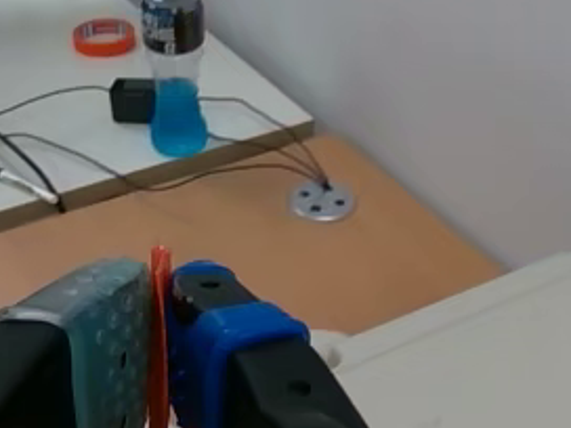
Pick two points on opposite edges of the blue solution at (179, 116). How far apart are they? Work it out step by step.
Actual span ~ 9.1 cm
Endpoints: (179, 78), (179, 156)
Apparent span = 156 - 78 = 78 px
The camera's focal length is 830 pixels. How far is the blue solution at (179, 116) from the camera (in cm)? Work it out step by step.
Depth = focal length * actual span / apparent span = 830 * 9.1 / 78 = 96.8 cm
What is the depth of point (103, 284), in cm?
11.2
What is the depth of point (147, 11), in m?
0.88
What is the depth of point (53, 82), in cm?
111.2
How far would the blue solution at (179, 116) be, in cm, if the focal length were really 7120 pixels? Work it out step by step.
Depth = focal length * actual span / apparent span = 7120 * 9.1 / 78 = 830.7 cm
